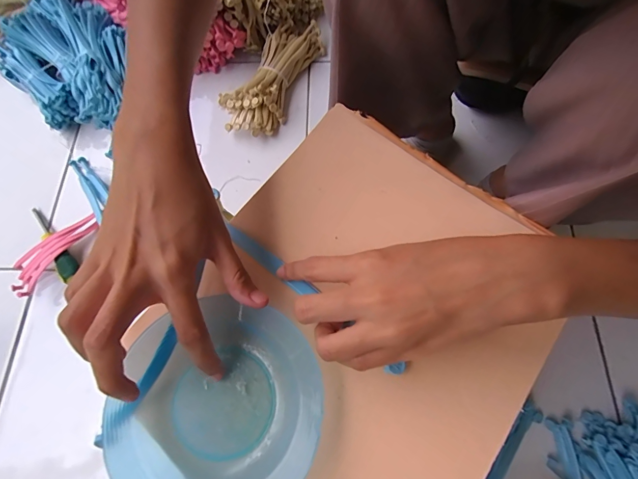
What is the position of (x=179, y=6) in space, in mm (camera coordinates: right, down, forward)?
(-95, -160, 244)

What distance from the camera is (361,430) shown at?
232 mm

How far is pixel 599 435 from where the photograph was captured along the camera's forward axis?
1.353 feet

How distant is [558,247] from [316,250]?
0.153 metres

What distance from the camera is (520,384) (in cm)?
23.3

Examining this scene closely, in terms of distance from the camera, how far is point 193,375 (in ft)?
0.791

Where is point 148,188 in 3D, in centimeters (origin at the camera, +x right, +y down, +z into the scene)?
(-9.9, -3.0, 20.7)

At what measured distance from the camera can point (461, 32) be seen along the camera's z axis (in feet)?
0.919

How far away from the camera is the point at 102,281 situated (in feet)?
0.654

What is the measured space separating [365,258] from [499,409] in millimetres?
136

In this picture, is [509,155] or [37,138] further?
[37,138]

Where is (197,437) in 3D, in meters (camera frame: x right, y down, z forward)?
(-0.076, 0.123, 0.221)

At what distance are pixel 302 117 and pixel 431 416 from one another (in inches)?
19.99

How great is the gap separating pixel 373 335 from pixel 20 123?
0.914m

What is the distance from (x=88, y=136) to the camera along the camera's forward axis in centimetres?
64.1

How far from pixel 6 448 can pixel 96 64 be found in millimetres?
541

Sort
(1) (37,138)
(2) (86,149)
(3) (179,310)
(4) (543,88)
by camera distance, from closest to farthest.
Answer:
(3) (179,310) < (4) (543,88) < (2) (86,149) < (1) (37,138)

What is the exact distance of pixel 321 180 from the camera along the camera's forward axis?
0.289 m

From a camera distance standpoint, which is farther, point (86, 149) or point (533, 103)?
point (86, 149)

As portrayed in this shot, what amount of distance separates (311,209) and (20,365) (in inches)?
19.04

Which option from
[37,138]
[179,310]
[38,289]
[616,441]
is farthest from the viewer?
[37,138]

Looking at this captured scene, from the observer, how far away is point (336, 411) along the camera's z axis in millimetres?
233

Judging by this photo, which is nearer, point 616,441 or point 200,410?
point 200,410
